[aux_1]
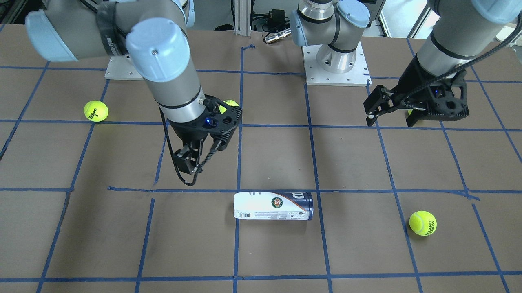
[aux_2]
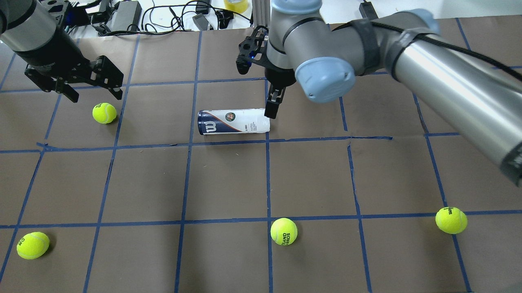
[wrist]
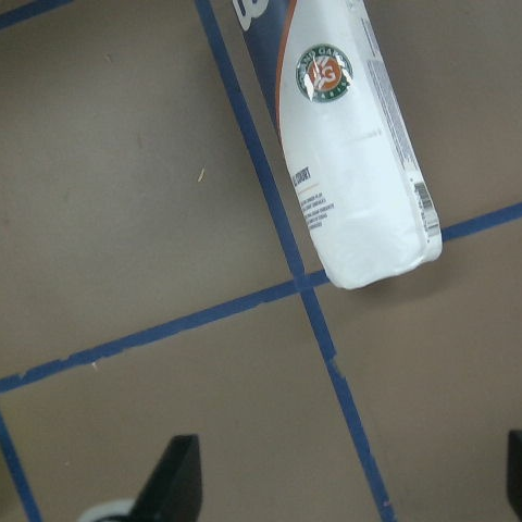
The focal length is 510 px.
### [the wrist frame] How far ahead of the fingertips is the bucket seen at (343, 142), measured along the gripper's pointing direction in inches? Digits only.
5.9

